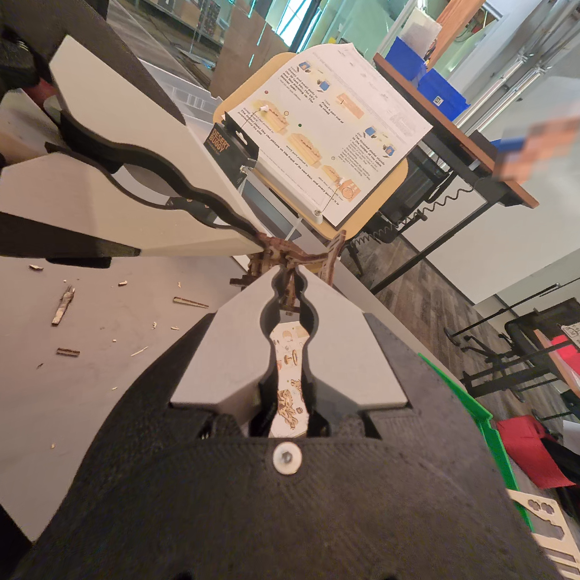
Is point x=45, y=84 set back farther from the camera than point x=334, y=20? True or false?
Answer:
false
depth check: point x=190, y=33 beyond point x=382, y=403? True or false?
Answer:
true
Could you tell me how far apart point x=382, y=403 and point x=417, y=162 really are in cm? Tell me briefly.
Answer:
About 244.6 centimetres, straight-line.
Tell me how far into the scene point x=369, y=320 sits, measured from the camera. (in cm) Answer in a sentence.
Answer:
That's 9.1 centimetres.
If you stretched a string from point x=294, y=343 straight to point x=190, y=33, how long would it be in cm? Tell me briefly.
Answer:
Just about 603.3 centimetres.
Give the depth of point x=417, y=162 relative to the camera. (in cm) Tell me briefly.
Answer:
About 200.3 centimetres from the camera.
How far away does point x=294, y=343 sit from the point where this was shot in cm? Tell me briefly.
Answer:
Around 43.0 centimetres.
